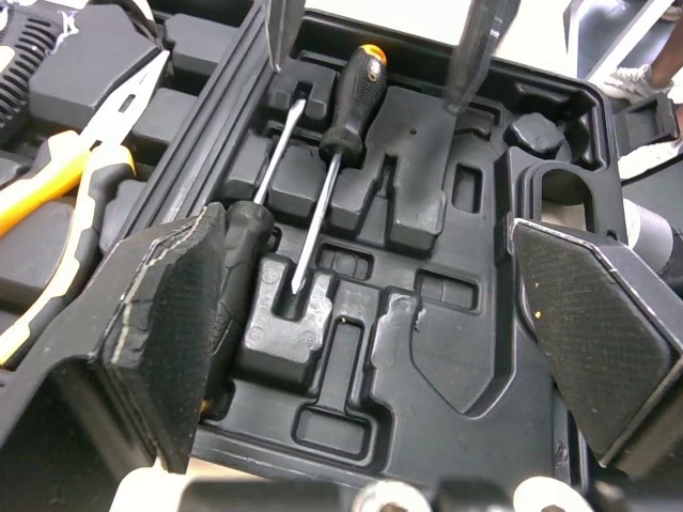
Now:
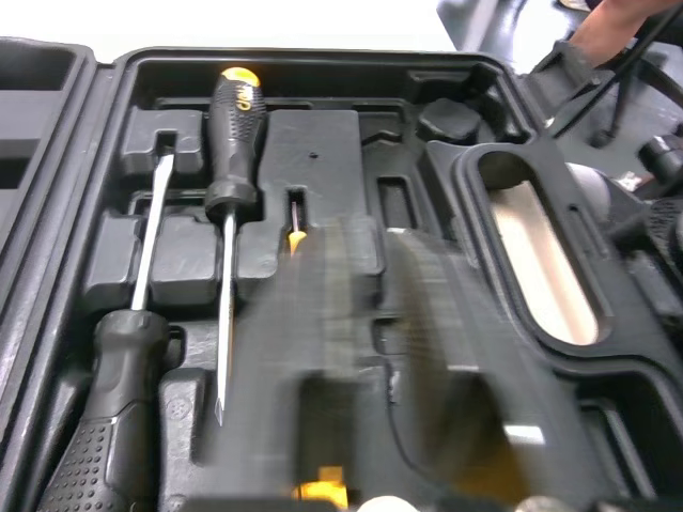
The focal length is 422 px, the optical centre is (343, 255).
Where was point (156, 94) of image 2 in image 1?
[306, 48]
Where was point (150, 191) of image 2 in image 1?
[282, 124]
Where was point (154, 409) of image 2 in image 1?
[254, 273]
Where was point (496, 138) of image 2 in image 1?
[572, 160]
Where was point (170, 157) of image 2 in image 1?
[303, 102]
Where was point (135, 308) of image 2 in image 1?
[256, 202]
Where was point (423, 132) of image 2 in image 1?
[510, 137]
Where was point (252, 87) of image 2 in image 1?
[381, 64]
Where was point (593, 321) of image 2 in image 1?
hidden
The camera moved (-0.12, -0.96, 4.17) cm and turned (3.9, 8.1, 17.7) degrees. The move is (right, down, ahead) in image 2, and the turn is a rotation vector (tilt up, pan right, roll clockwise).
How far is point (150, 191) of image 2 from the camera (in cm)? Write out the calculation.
Match in image 1: (282, 124)
Lens distortion: small
With the camera's turn undone = (282, 124) rotated by (-3.9, -8.1, -17.7) degrees = (188, 185)
Disparity in x = 188 - 150 = 38 px
Pixels from centre = 188 - 343 = -155 px
Depth = (focal length * move right - pixels from centre * move ahead) / disparity = (422 * (-0.12) - (-155) * 4.17) / 38 = (-50.64 - (-646.35)) / 38 = 595.71 / 38 = 15.7 cm
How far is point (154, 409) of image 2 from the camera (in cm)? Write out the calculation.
Match in image 1: (254, 273)
Lens distortion: small
With the camera's turn undone = (254, 273) rotated by (-3.9, -8.1, -17.7) degrees = (204, 340)
Disparity in y = 340 - 409 = -69 px
Pixels from centre = 340 - 255 = 85 px
Depth = (focal length * move down - pixels from centre * move ahead) / disparity = (422 * (-0.96) - 85 * 4.17) / (-69) = (-405.12 - 354.45) / (-69) = -759.57 / (-69) = 11.0 cm
